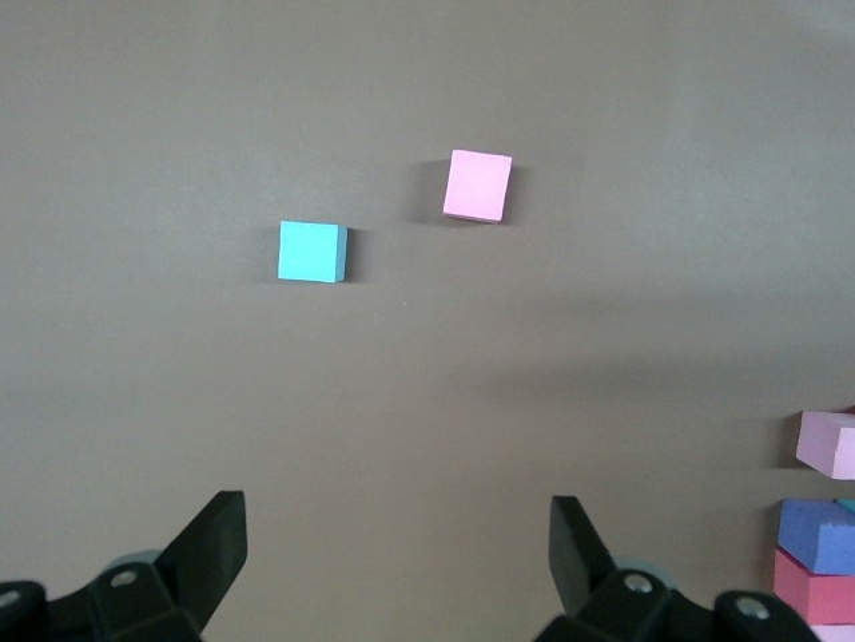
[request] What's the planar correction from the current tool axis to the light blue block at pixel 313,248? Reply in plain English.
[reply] 11.1 centimeters to the left and 11.0 centimeters up should do it.
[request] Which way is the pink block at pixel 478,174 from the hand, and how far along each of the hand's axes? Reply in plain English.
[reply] 5.7 centimeters to the right, 18.3 centimeters up and 37.1 centimeters forward, relative to the hand.
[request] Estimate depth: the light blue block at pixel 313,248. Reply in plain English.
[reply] Somewhere near 52.8 centimeters.
